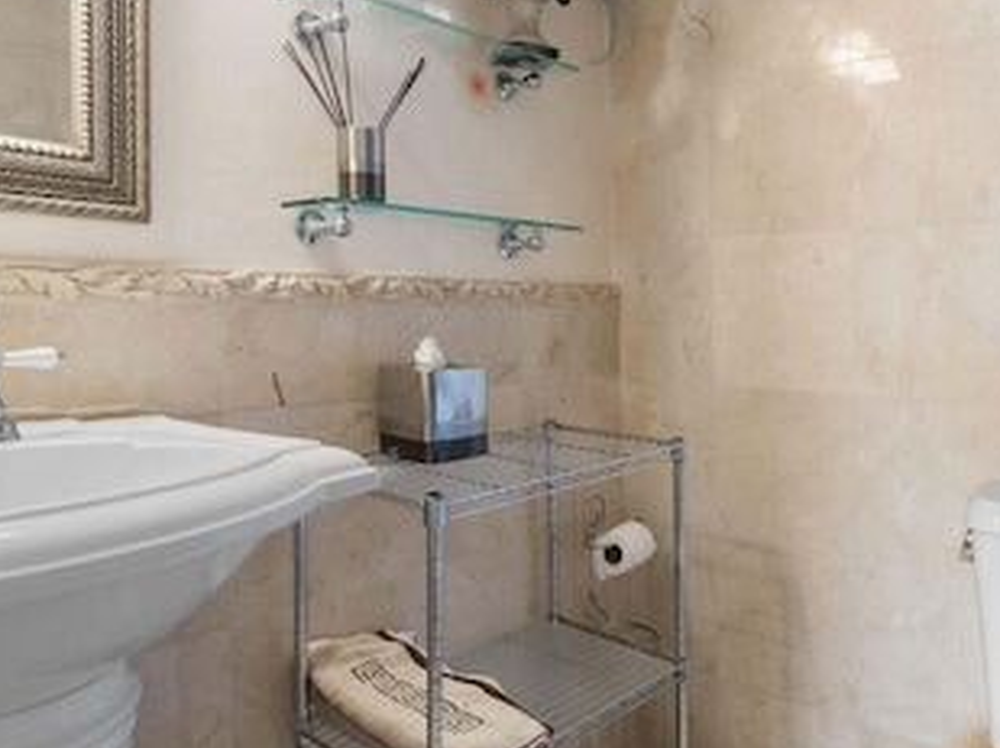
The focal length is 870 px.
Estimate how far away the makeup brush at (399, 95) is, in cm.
142.0
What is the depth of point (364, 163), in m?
1.31
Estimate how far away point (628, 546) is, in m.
1.59
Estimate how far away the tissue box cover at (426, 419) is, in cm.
132.3
